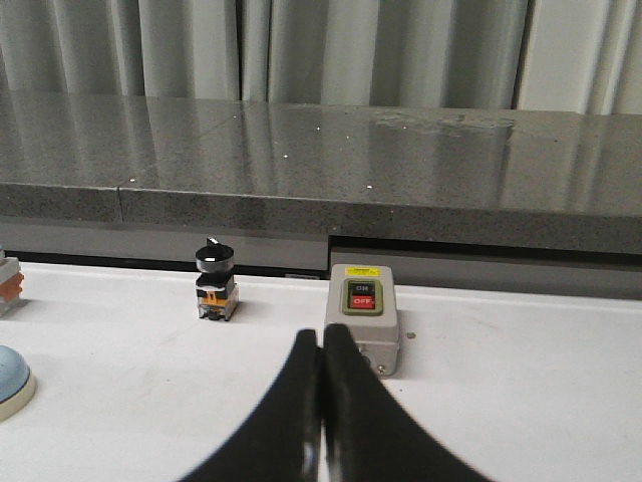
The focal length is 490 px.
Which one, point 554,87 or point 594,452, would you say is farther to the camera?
point 554,87

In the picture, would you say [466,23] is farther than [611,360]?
Yes

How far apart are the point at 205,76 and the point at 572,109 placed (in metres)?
0.775

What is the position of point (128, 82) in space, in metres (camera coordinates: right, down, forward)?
(-0.422, -0.327, 1.112)

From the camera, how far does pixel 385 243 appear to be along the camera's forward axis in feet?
1.732

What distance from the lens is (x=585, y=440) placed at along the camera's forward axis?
0.342 meters

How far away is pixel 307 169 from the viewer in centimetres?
60.4

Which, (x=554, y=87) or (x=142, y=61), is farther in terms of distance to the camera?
(x=142, y=61)

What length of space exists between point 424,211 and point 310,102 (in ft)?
2.318

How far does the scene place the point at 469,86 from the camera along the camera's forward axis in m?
1.077

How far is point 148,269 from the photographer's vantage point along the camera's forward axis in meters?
0.568

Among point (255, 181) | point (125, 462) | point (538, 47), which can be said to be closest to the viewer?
point (125, 462)

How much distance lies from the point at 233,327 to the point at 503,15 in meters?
0.867

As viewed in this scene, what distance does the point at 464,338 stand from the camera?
44.7 cm

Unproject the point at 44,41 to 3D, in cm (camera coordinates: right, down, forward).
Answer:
(-62.4, -42.8, 113.8)

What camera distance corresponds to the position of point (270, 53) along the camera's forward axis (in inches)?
41.48

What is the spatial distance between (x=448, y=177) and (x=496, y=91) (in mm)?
565

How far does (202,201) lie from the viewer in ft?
1.677

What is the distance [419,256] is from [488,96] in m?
0.676

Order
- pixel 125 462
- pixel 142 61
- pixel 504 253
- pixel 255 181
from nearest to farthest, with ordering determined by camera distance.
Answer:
1. pixel 125 462
2. pixel 504 253
3. pixel 255 181
4. pixel 142 61

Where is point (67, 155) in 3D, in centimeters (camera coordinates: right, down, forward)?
(-31.9, -9.5, 63.6)

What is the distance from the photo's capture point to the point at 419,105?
111.2 cm

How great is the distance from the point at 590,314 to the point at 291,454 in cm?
50.8
